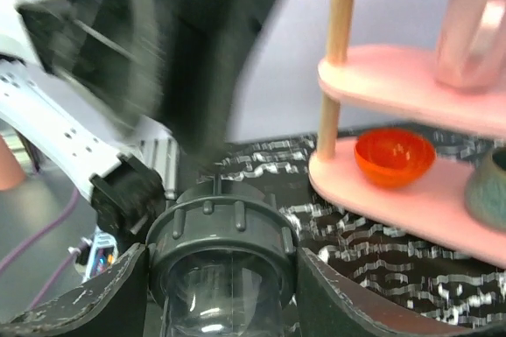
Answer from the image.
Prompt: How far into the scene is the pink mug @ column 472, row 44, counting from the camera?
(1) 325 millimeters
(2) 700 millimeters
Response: 1

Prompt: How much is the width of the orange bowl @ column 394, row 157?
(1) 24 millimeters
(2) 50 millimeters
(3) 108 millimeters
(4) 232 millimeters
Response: 3

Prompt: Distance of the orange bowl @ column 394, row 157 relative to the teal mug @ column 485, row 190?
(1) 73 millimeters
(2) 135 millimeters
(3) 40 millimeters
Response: 2

